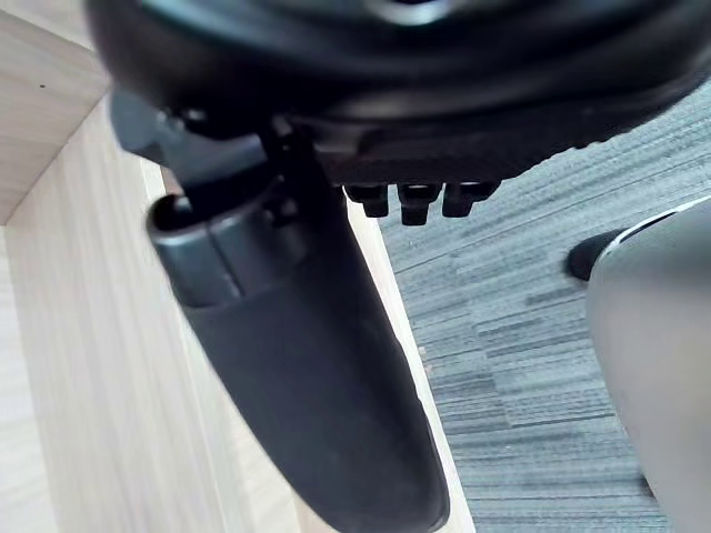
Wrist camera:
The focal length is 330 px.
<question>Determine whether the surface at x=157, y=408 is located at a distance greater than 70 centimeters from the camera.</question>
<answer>no</answer>
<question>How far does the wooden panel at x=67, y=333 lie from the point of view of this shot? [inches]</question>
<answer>14.3 inches</answer>
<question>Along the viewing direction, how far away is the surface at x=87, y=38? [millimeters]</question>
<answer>258 millimeters</answer>
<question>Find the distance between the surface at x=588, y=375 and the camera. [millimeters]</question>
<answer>529 millimeters</answer>
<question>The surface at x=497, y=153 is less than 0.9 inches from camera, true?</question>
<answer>no</answer>
